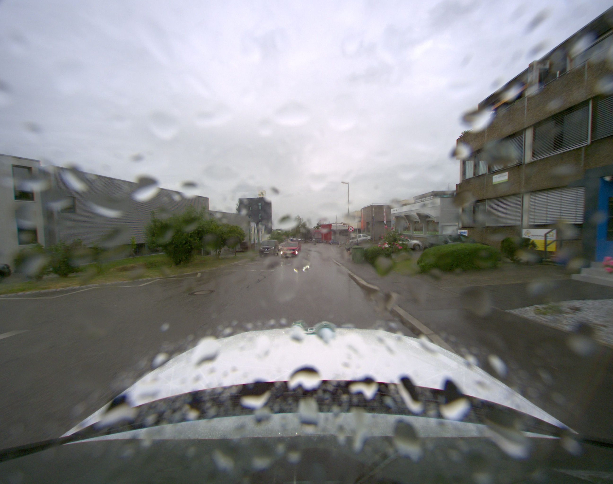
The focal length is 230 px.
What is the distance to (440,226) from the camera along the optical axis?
82.7 feet

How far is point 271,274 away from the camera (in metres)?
10.9

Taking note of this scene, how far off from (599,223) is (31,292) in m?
17.6

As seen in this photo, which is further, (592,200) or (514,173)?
(514,173)

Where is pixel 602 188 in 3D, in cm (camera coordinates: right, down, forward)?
(796, -140, 625)

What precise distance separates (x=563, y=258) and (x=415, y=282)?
20.1 ft

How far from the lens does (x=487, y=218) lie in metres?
14.3

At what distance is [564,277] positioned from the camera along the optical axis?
6.55m

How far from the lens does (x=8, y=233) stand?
678 inches

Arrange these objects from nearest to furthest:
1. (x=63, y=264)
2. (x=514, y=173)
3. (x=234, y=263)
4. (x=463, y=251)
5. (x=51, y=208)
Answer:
(x=463, y=251)
(x=63, y=264)
(x=514, y=173)
(x=234, y=263)
(x=51, y=208)

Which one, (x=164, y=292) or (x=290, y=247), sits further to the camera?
(x=290, y=247)

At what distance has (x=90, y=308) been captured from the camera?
5.60 metres

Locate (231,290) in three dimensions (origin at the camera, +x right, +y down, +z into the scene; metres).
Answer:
(-2.55, 1.58, 7.38)

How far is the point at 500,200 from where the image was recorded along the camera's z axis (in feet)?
43.9

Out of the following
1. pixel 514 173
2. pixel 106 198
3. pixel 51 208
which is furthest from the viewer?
pixel 106 198

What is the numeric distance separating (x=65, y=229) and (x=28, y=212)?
94.9 inches

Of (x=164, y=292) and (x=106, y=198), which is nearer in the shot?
(x=164, y=292)

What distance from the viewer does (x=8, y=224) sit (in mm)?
17223

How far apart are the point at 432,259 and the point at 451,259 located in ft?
2.08

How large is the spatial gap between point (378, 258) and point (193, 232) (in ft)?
36.2

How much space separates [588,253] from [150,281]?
1476 cm

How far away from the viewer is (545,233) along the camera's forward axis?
10700 mm

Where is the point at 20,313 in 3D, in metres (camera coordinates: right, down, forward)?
(-6.75, 1.67, 5.34)
